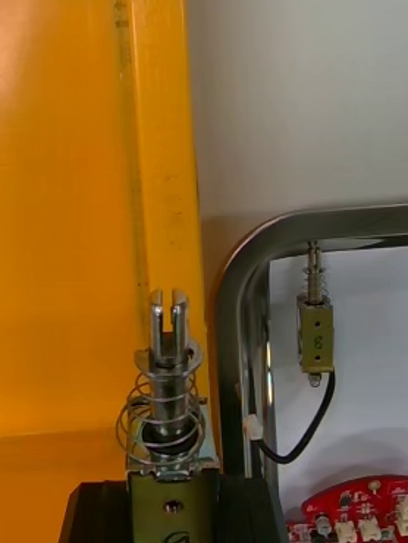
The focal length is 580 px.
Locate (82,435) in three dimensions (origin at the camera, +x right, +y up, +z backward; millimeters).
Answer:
(-54, -73, -261)

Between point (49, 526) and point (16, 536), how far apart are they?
11mm

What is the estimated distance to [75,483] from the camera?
9.14 inches

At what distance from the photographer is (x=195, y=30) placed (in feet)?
0.71

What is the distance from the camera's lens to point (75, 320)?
0.813 ft

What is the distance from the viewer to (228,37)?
0.722ft

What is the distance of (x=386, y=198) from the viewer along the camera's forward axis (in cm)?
24.7

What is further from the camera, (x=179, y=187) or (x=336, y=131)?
(x=336, y=131)

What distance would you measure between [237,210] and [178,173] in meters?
0.08

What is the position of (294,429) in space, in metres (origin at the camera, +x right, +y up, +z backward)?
(0.041, -0.072, -0.273)

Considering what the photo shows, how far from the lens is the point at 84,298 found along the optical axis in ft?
0.80

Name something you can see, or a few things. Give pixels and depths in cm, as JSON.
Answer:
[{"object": "metal tray", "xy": [239, 276], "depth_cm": 23.0}]

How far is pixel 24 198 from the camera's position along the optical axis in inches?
9.03

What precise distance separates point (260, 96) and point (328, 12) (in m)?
0.04

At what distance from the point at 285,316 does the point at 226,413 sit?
0.159 ft

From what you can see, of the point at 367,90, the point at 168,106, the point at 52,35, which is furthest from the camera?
the point at 367,90

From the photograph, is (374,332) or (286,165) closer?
(286,165)

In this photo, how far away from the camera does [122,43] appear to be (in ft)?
0.71
